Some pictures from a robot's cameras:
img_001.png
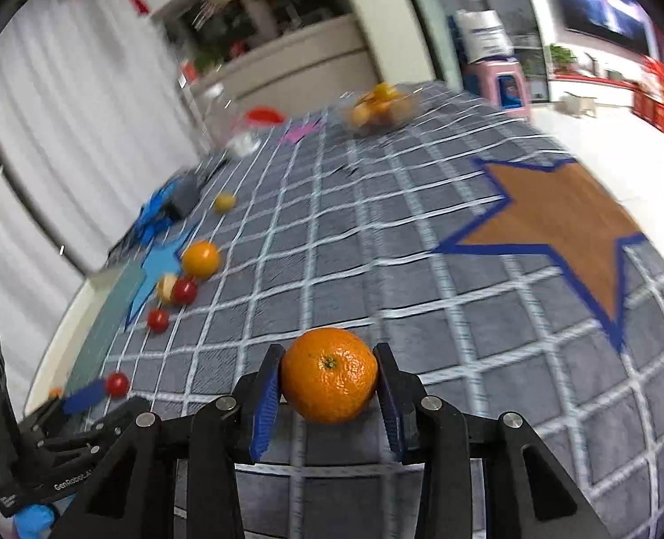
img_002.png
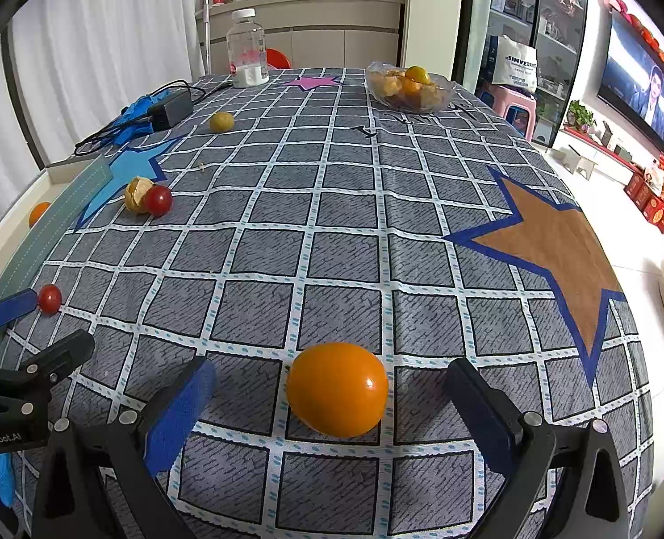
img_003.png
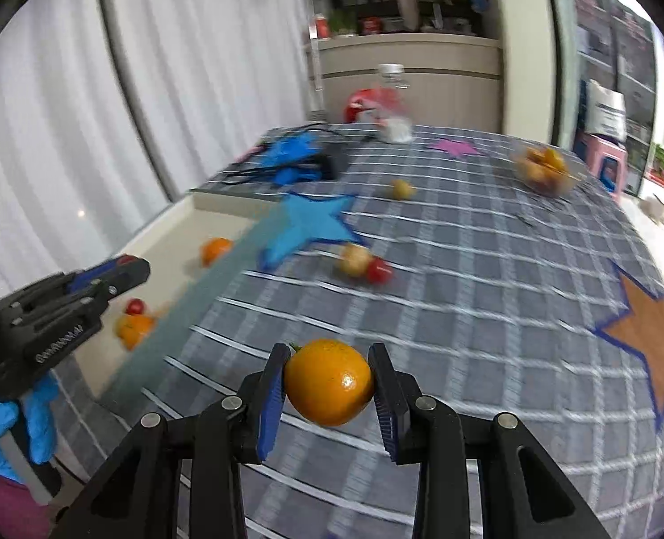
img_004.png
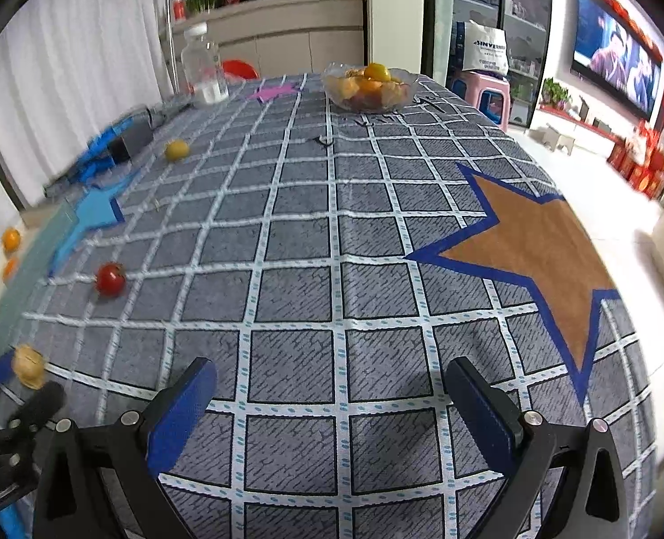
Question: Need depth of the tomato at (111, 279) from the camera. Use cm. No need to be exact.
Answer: About 13 cm.

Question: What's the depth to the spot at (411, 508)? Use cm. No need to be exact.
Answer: About 7 cm.

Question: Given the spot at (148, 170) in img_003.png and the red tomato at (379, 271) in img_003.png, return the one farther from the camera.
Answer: The spot at (148, 170) in img_003.png.

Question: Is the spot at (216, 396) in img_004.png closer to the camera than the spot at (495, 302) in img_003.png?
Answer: Yes.

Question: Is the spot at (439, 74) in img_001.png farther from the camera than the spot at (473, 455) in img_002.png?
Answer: Yes.

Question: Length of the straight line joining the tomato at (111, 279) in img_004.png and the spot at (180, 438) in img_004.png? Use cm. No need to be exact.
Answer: About 12 cm.

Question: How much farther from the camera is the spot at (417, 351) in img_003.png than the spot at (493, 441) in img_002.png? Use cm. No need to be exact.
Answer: 12 cm.

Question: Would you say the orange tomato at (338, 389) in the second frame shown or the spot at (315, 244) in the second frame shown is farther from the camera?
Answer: The spot at (315, 244) in the second frame shown.

